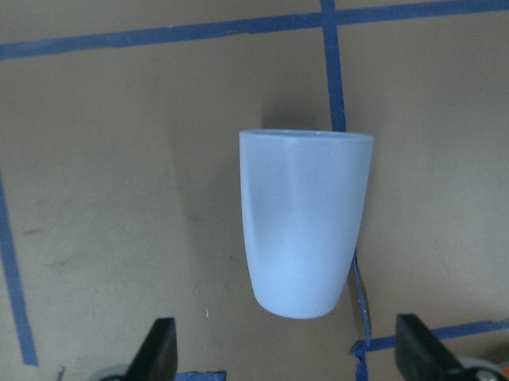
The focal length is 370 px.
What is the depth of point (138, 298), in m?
0.263
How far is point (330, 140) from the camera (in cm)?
18.6
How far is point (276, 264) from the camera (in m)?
0.206
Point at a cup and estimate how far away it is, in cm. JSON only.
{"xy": [305, 178], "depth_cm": 19.0}
